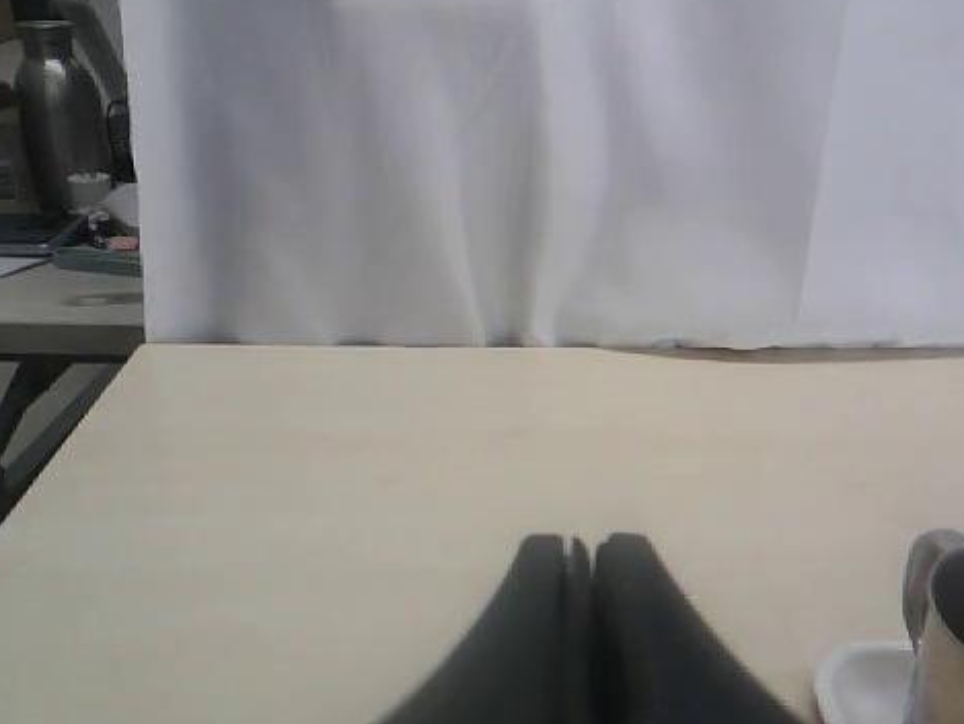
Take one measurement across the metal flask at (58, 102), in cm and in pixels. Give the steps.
Physical span ≈ 14.6 cm
Endpoints: (44, 20), (72, 174)
Span in the image = √((72 - 44)² + (174 - 20)²) = 157 px
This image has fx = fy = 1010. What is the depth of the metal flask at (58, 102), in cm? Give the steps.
Depth = focal length · physical span / span in the image = 1010 · 14.6 / 157 = 93.9 cm
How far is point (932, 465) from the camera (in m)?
0.58
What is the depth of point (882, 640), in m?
0.44
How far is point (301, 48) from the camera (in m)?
0.60
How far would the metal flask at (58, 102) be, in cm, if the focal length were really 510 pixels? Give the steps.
Depth = focal length · physical span / span in the image = 510 · 14.6 / 157 = 47.4 cm
